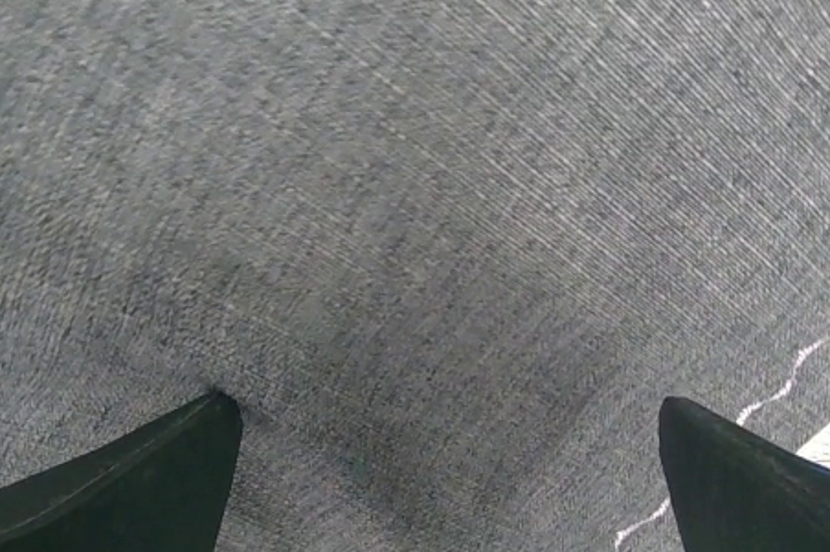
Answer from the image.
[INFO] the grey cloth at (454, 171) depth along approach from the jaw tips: 2.5cm
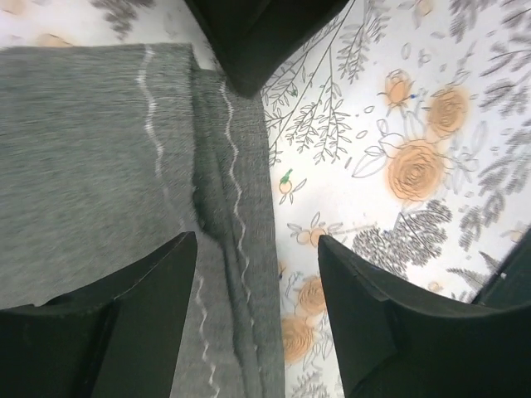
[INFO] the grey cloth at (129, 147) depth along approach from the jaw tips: 5.7cm
